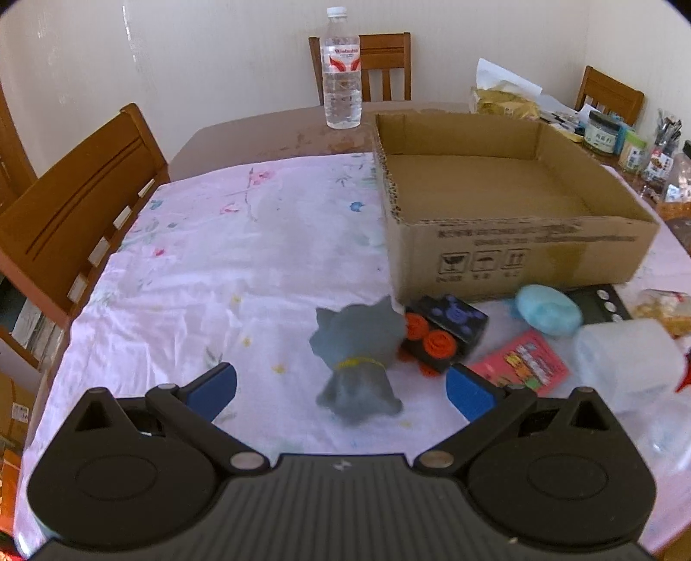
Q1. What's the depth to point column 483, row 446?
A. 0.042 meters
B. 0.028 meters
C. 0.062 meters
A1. C.

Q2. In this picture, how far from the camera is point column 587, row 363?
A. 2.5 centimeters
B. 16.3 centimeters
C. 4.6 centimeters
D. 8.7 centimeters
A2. B.

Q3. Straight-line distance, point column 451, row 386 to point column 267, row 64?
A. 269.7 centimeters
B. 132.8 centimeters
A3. B.

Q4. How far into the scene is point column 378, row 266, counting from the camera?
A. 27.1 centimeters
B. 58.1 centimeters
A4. A.

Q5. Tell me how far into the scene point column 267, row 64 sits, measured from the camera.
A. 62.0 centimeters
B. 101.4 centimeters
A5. B.

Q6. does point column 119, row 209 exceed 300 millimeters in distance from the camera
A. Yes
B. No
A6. A.

